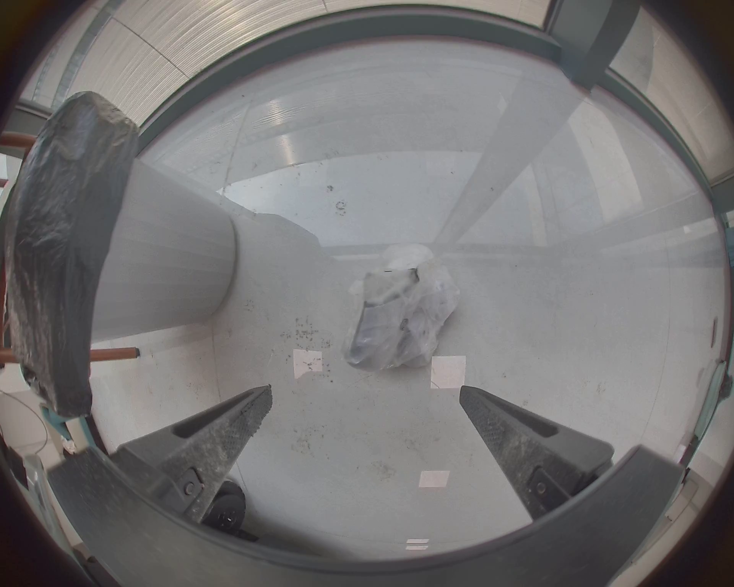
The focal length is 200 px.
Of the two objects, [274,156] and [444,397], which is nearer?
[444,397]

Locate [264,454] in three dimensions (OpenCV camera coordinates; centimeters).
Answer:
(-14.6, 23.2, 21.9)

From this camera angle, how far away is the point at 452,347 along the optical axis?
0.600 ft

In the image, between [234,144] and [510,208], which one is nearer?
[510,208]

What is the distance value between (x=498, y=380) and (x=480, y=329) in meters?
0.059

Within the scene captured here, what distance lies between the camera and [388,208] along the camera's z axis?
19.9 cm

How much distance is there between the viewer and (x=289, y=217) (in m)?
0.219

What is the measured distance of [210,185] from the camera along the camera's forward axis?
25.0cm

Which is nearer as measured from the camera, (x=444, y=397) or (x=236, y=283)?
(x=444, y=397)

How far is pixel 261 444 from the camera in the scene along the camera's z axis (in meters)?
0.220

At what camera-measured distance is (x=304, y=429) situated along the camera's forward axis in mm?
208

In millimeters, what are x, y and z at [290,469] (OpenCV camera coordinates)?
(-106, 245, 212)

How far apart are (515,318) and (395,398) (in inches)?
5.84

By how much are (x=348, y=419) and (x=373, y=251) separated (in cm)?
18.6

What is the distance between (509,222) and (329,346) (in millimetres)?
233

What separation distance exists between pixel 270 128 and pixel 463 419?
1.532ft

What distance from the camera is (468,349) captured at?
0.180m

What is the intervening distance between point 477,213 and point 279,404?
0.315 m

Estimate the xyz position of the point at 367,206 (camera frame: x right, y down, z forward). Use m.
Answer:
(0.001, -0.095, 0.203)

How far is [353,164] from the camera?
207mm

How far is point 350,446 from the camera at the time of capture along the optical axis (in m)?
0.198
